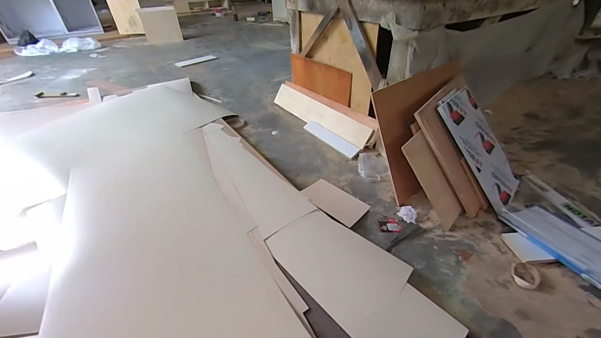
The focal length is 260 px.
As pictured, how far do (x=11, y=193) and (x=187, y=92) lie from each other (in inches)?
48.04

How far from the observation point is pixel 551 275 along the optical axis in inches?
35.90

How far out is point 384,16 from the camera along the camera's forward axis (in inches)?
45.97

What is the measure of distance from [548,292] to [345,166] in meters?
0.900

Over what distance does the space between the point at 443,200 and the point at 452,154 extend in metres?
0.199

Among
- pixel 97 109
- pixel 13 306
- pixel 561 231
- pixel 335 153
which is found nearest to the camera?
pixel 13 306

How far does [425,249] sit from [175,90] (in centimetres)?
206.5

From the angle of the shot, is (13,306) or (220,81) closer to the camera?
(13,306)

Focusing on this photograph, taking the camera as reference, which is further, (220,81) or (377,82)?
(220,81)

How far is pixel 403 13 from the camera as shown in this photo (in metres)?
1.103

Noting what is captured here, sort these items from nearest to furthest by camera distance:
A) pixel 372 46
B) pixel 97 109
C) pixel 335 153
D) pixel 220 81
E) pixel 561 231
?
pixel 561 231 → pixel 372 46 → pixel 335 153 → pixel 97 109 → pixel 220 81

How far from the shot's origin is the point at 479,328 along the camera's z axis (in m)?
0.800

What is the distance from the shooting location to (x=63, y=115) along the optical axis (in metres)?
1.760

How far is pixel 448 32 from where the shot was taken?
1223 millimetres

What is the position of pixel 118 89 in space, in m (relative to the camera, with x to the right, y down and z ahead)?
(-1.413, -0.616, 2.055)

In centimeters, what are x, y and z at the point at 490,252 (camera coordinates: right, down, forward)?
(71.4, 31.5, 99.2)

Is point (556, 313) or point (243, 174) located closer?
point (556, 313)

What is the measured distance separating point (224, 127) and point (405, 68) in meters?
1.087

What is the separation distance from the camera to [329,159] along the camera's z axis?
145.3cm

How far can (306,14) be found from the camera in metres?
1.628

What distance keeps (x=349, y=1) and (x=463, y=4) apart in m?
0.506

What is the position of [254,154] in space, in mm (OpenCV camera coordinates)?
(-245, -74, 1395)

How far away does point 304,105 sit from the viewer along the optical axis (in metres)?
1.808
